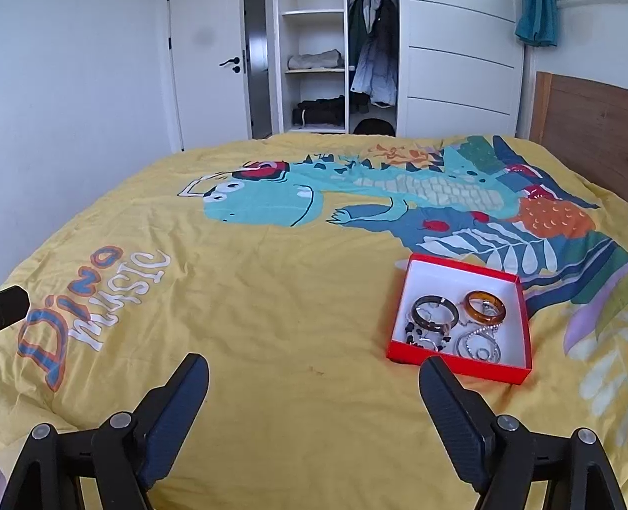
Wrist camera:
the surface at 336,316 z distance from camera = 45.9 cm
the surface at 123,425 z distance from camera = 6.6 cm
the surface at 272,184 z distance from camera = 90.1 cm
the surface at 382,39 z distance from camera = 138.0 cm
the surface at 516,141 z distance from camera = 96.9 cm
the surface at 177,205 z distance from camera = 81.2 cm
